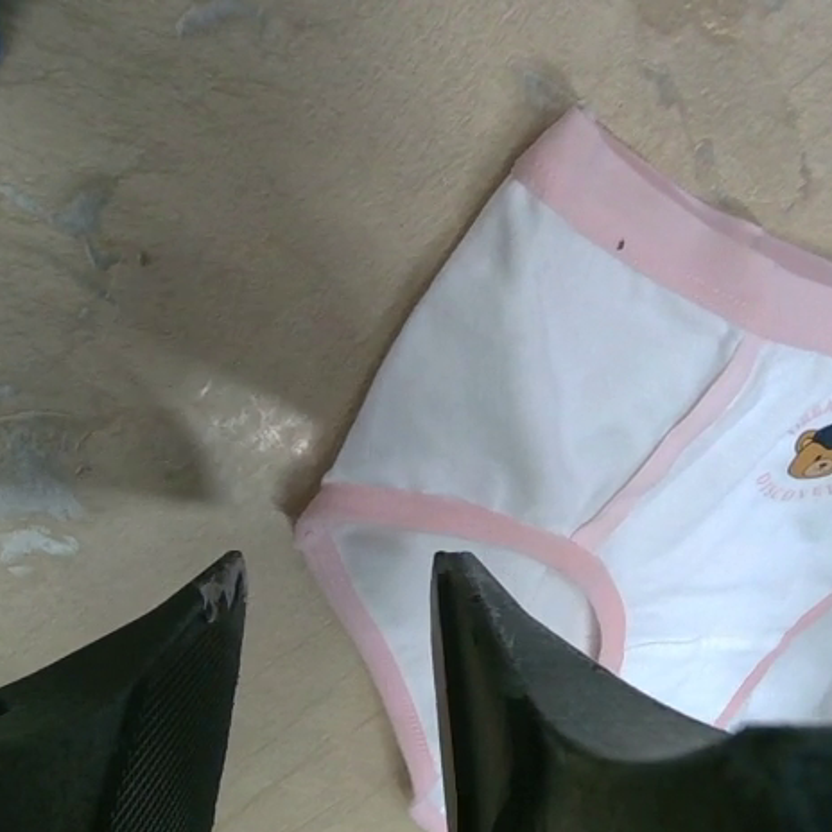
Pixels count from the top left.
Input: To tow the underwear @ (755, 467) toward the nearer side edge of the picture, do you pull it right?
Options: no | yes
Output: yes
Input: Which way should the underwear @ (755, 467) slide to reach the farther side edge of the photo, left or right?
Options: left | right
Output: left
